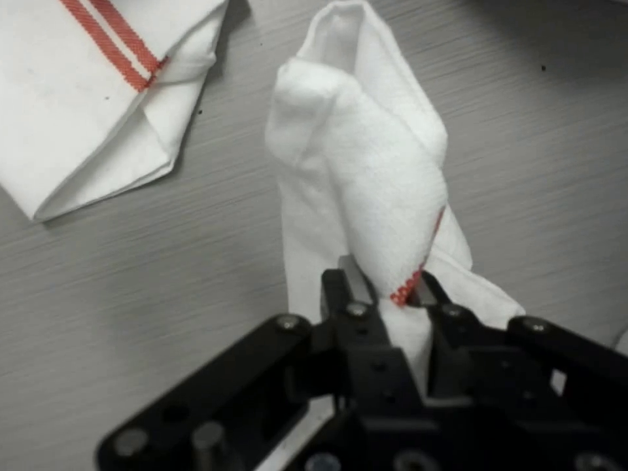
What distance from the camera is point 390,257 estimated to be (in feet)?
0.466

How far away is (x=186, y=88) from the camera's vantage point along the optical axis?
0.297 m

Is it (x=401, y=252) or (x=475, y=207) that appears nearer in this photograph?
(x=401, y=252)

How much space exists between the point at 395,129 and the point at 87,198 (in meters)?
0.247

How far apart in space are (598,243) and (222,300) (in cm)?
26.6

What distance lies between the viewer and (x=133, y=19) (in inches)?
10.93

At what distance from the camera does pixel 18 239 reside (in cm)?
33.0

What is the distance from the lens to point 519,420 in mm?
85

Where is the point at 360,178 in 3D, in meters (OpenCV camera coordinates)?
(0.014, -0.017, 0.145)

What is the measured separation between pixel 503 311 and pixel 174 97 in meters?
0.232

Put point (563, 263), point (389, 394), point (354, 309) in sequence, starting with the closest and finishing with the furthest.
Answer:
1. point (389, 394)
2. point (354, 309)
3. point (563, 263)

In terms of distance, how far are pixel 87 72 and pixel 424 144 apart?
23.5 cm

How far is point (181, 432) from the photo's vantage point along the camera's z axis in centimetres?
8.6

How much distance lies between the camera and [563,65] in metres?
0.317

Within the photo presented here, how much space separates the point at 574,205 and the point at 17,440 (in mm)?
449

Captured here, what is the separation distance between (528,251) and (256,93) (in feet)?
0.710

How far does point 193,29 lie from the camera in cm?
27.4

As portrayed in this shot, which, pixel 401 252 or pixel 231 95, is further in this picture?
pixel 231 95

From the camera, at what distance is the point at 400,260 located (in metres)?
0.142

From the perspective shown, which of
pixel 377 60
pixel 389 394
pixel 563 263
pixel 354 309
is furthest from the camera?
pixel 563 263

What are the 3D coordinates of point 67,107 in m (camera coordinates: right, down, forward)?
(-0.154, -0.080, 0.292)

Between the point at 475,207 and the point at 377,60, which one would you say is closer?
the point at 377,60

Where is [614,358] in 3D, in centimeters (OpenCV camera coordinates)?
(6.8, 2.8, 11.3)
